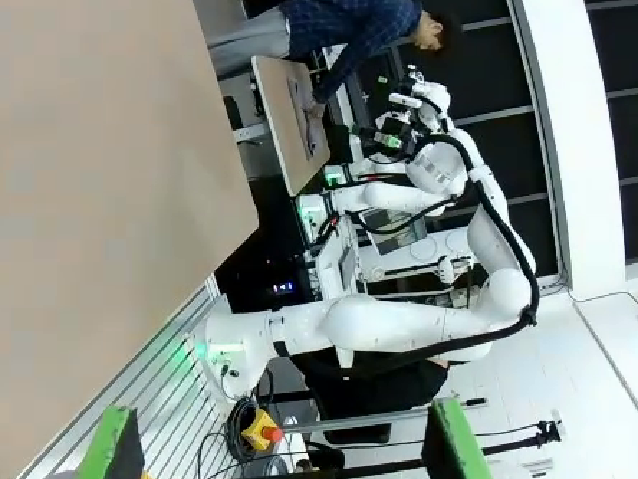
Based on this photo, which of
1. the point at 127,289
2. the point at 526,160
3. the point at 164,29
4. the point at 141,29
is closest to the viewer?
the point at 127,289

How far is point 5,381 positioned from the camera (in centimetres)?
42.9

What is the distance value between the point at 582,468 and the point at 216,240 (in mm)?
2402

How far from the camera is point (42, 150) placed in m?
0.556

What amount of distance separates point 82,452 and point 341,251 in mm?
2075

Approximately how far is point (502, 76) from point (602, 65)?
965mm

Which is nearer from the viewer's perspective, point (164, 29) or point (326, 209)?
point (164, 29)

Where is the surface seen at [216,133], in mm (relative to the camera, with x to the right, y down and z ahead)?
(-225, -237, 1124)

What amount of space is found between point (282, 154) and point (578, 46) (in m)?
3.413

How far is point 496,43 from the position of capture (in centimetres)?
443.1

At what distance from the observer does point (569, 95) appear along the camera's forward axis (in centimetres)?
413.7

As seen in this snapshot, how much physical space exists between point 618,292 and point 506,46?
2.447 m

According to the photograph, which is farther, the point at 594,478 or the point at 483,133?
the point at 483,133

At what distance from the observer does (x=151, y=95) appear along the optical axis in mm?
857

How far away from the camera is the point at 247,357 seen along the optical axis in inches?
44.83

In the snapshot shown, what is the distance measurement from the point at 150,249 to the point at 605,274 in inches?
184.34

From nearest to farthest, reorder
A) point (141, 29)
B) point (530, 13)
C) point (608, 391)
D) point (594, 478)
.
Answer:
point (141, 29) → point (594, 478) → point (608, 391) → point (530, 13)

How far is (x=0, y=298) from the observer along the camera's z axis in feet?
1.479

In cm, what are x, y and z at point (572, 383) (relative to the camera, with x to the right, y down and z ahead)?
(171.5, 93.5, 313.3)

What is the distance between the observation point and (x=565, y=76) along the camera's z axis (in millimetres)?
4109

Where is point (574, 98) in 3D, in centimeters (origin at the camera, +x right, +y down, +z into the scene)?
(225.7, -125.9, 413.9)

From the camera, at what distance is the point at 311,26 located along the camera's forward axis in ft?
7.840

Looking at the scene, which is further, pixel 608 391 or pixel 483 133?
pixel 483 133
